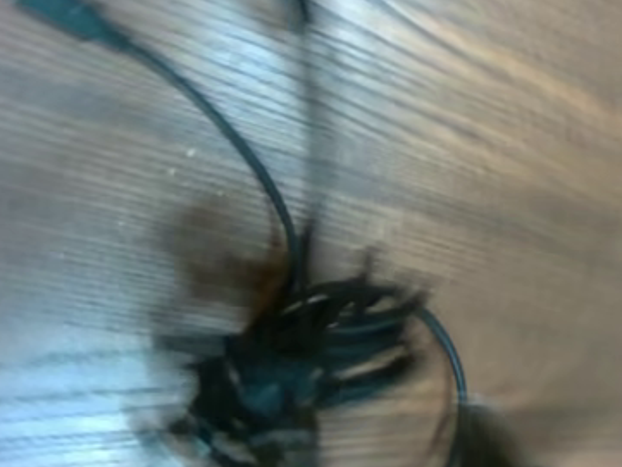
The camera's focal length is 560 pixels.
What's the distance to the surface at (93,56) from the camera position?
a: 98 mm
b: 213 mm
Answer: b
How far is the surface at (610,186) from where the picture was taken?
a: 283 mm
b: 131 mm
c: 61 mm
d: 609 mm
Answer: a
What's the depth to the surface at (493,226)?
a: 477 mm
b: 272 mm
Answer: b
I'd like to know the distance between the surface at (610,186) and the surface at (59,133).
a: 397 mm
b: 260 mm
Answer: b
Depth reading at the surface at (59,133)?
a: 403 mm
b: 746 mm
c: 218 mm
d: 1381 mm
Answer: c
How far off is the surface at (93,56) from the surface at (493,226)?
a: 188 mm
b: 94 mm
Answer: a
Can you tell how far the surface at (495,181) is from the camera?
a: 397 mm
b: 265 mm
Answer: b
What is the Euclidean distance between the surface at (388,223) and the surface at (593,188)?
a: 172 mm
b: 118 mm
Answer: b
